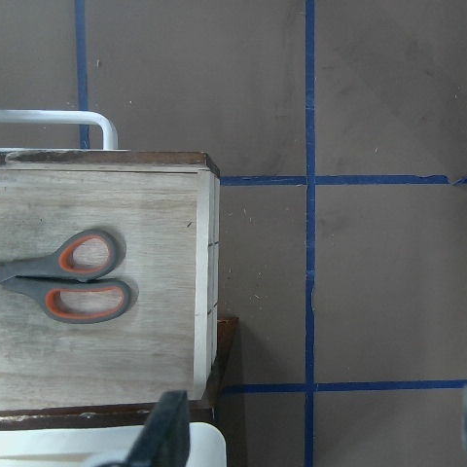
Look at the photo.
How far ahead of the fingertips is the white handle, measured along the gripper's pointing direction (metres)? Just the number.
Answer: 0.203
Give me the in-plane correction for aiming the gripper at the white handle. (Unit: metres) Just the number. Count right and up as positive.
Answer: -0.174, 0.126
